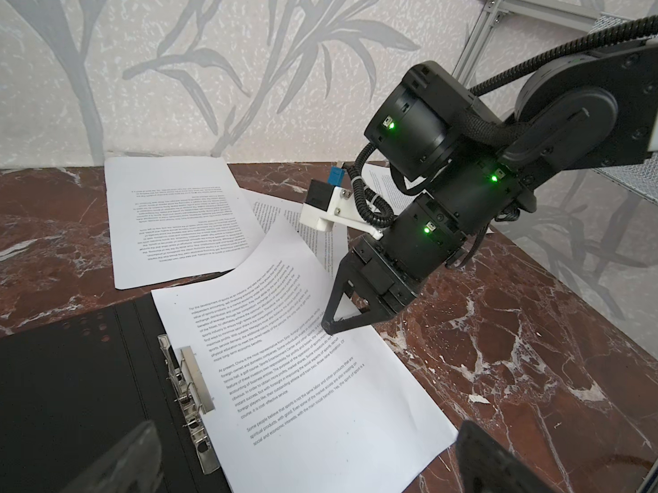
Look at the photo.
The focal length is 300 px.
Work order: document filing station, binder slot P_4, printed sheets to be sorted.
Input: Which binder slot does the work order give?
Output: P_4
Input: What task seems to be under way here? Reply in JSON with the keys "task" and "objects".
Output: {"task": "handling printed sheets at a ring binder", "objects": ["robot arm", "printed sheets", "black binder"]}
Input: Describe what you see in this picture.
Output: A black robot arm with green lights reaches over a reddish-brown marbled surface, with its gripper at a printed sheet of paper. The sheet lies partly over a black binder with a metal clip, and more printed pages are spread out behind it. The wall at the back is pale with a grey leafy pattern.
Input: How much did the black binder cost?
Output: Can't tell from the photo.
Input: Work out how far left or right the open folder seen at <17, 395> is from the claw. Answer in cm. Digits only. Use signs: + is right.
Output: -25.3
Input: How far away along the pointing direction is the open folder seen at <17, 395> from the gripper fingertips? Answer in cm. Digits only.
Output: 13.2
